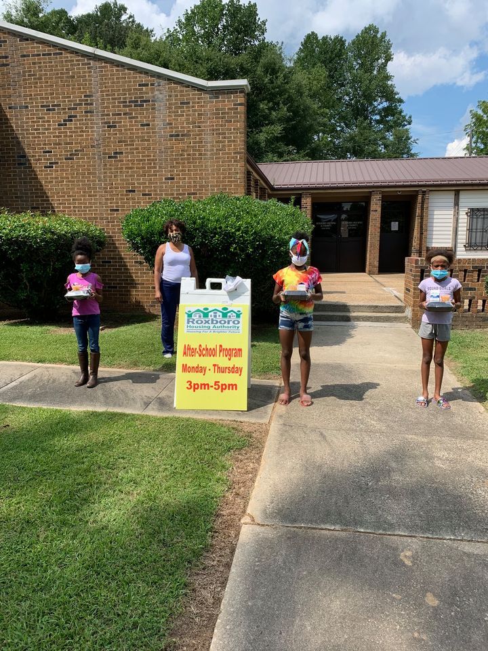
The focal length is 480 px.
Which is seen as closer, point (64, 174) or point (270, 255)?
point (270, 255)

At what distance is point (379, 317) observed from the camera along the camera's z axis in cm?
905

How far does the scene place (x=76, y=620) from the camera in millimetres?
2016

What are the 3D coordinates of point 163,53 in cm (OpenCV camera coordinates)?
(-517, -1751, 3069)

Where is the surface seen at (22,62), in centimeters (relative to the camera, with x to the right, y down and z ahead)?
(-425, -504, 912)

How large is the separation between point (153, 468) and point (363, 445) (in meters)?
1.63

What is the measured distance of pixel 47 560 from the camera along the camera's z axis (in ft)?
7.79

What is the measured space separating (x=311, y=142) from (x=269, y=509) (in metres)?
34.6

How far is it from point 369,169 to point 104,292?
12.6 meters

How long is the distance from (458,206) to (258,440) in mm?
15463

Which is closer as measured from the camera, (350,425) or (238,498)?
(238,498)

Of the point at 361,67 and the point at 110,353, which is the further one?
the point at 361,67

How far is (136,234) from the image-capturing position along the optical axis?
724 centimetres

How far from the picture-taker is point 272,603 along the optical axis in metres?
2.16

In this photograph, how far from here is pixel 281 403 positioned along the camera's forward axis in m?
4.68

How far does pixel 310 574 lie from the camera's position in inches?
92.0

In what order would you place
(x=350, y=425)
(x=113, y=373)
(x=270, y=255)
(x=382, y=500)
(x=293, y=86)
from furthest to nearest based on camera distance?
1. (x=293, y=86)
2. (x=270, y=255)
3. (x=113, y=373)
4. (x=350, y=425)
5. (x=382, y=500)

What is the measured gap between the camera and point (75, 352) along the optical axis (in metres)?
6.41

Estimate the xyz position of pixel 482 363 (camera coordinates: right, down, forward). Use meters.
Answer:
(3.05, 0.48, 6.11)

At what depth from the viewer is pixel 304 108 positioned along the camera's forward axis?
32.2 meters

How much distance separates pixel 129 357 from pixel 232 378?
221 centimetres

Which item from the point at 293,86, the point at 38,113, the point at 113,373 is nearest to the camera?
the point at 113,373

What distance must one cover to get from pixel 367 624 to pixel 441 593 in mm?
435
